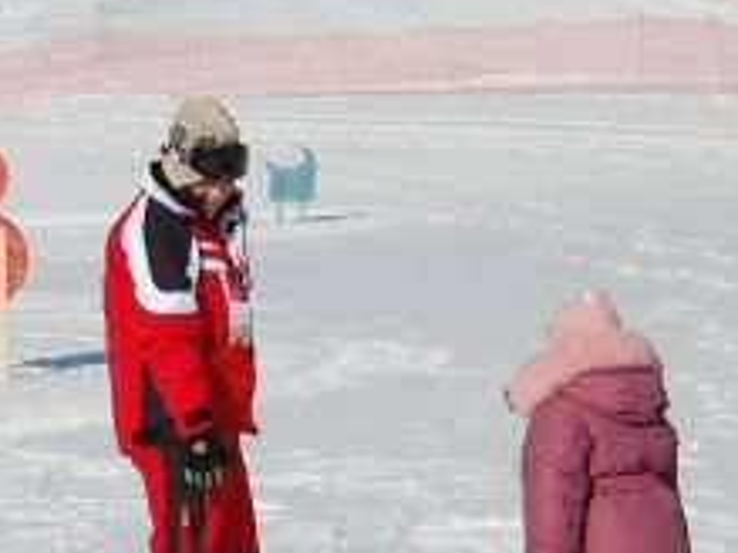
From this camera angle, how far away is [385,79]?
46.1 m

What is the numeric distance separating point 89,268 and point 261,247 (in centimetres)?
216

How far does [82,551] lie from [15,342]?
741cm

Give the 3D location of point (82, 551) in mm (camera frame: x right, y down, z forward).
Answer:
(-1021, 979, 10513)

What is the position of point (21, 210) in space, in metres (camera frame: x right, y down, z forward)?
(-3.58, -0.68, 30.45)

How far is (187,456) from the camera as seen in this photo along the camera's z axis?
22.6ft

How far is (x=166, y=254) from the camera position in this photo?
6888 millimetres

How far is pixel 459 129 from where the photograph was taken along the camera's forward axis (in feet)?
127

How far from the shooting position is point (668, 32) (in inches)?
1752

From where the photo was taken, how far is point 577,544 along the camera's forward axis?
247 inches

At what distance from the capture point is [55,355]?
17030 millimetres

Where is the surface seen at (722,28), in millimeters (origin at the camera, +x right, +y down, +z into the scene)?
(5188, -3633, 43790)

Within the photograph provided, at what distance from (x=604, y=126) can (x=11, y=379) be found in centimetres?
2324

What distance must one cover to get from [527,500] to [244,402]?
102 cm

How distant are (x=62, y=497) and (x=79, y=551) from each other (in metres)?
1.27

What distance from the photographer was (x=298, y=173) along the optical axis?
92.7ft

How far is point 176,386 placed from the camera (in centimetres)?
687

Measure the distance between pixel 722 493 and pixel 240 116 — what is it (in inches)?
1235
